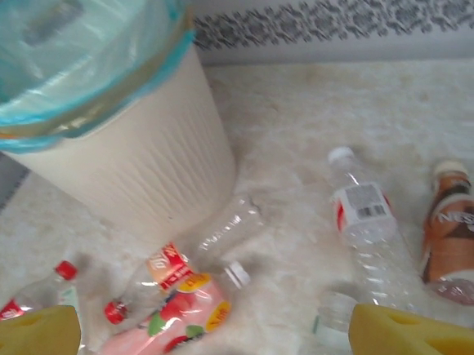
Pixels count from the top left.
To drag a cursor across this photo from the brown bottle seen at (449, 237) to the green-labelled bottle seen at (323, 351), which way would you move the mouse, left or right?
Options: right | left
left
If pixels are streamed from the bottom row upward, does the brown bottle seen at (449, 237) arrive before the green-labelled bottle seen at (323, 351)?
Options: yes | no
no
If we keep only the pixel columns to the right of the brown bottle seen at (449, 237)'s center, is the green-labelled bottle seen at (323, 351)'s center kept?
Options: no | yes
no
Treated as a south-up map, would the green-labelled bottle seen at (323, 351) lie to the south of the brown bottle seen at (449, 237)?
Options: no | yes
no
